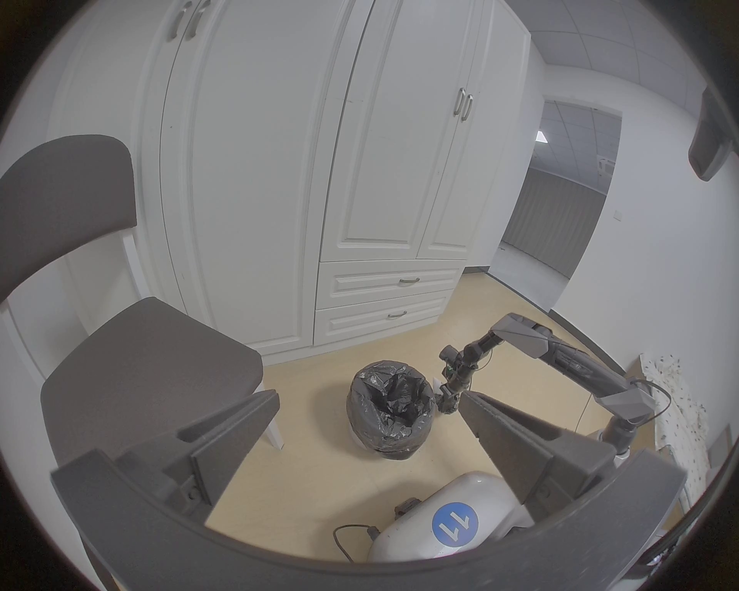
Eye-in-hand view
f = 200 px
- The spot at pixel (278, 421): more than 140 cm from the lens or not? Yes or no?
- No
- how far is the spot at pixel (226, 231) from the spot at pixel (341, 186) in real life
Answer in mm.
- ~313 mm
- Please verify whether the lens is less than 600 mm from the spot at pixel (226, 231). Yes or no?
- Yes
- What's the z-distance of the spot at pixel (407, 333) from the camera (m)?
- ~1.092 m
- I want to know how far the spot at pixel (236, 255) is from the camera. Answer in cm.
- ~44.7 cm
